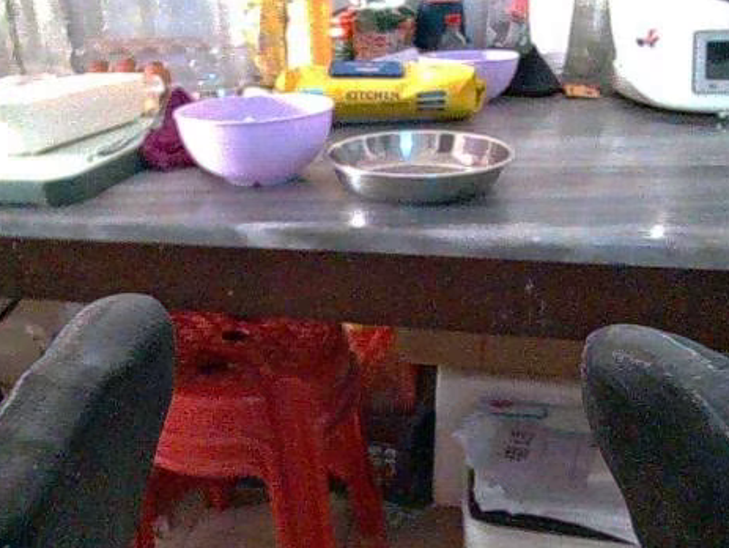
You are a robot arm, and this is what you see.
Between the spot at pixel <372, 454> and the spot at pixel <532, 504>, the one more in the foreground is the spot at pixel <532, 504>.
The range from the camera to the spot at pixel <454, 46> is 0.925 metres.
The spot at pixel <24, 21> appears at a camera distance of 1.052 metres.
Looking through the camera, the spot at pixel <499, 432> is about 0.915 metres away.
From where the picture was taken, the spot at pixel <441, 133> is about 0.567 metres away.
